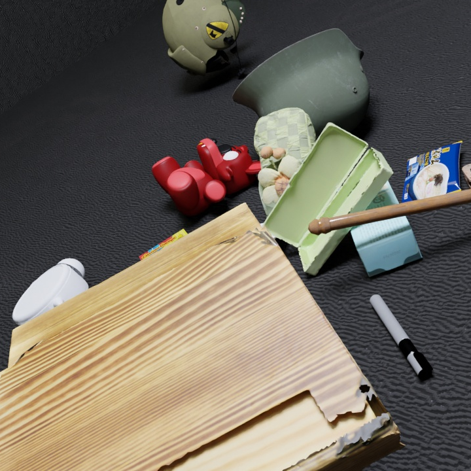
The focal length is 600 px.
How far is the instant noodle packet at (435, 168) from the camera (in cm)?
89.1
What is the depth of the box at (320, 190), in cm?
82.0
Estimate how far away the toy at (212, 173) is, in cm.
112.3
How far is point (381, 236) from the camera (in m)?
0.814
